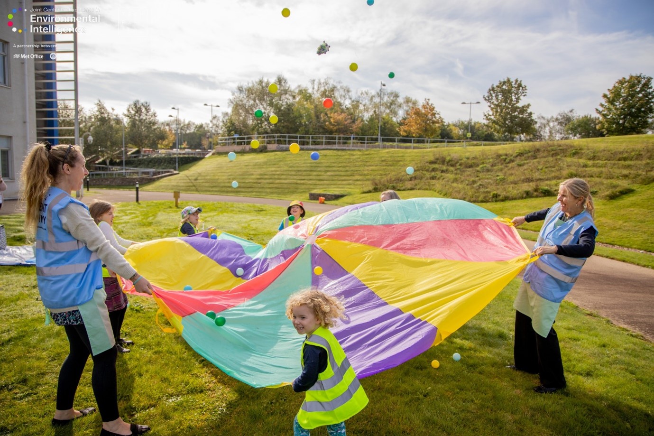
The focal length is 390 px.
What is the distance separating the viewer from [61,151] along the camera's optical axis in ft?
8.63

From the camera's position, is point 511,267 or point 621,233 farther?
point 621,233

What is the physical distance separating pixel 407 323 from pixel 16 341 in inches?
161

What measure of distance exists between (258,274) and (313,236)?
2.86 feet

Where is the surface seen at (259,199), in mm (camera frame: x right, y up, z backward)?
(-3588, 960, -20719)

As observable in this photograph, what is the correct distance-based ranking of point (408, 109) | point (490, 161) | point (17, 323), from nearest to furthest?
point (17, 323) → point (490, 161) → point (408, 109)

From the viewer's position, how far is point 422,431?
3.00 meters

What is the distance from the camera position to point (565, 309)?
5.81 m

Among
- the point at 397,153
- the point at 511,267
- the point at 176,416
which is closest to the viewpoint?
the point at 176,416

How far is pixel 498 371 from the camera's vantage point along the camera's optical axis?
3.94 meters

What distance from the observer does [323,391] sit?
7.83 ft

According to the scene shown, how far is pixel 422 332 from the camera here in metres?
3.27

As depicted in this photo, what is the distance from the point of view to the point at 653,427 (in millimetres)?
3119

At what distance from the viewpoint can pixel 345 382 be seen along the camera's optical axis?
96.5 inches

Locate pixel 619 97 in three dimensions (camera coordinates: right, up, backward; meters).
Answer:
(24.74, 10.14, -32.88)

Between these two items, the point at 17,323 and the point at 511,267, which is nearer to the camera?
the point at 511,267

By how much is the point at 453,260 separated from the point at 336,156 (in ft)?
95.3

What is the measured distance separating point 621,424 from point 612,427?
9cm

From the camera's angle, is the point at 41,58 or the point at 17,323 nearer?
the point at 17,323

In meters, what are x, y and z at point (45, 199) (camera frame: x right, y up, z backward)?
(-1.85, 0.12, -2.56)

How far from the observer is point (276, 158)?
3444 centimetres

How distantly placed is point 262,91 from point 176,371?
159ft

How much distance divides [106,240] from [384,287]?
8.35 feet
